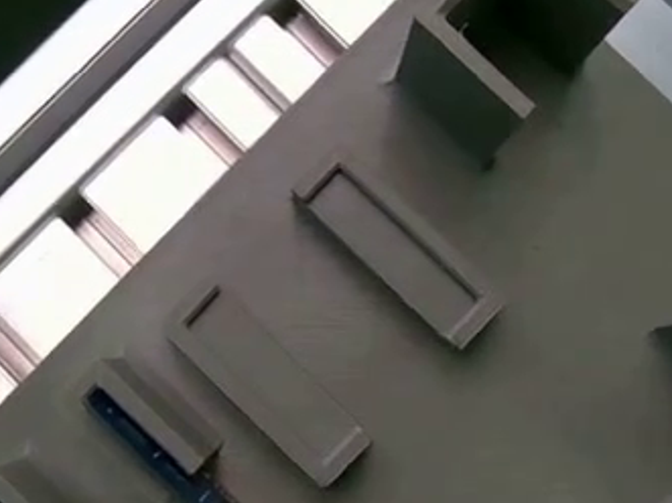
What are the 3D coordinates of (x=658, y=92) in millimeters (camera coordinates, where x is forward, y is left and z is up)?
(223, -84, 41)

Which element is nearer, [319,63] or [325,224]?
[325,224]

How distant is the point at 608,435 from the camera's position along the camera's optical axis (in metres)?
0.208

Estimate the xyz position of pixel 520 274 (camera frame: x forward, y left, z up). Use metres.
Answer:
(0.213, -0.048, -0.006)

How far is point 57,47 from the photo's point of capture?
22.2 cm

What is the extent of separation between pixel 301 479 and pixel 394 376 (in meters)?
0.036

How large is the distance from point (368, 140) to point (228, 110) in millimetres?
39

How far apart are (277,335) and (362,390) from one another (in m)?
0.026

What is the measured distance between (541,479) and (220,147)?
0.123 metres

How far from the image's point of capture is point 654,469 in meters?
0.208

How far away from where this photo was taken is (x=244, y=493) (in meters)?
0.202

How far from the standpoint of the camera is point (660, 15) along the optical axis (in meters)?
0.231

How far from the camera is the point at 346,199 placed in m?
0.204

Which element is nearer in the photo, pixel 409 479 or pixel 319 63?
pixel 409 479

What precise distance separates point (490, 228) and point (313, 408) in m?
0.066

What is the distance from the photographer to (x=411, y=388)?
208 millimetres

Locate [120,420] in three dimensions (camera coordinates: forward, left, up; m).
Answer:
(0.181, 0.050, -0.039)

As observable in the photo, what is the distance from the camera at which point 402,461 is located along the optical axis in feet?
0.674

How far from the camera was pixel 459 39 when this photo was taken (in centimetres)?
18.2
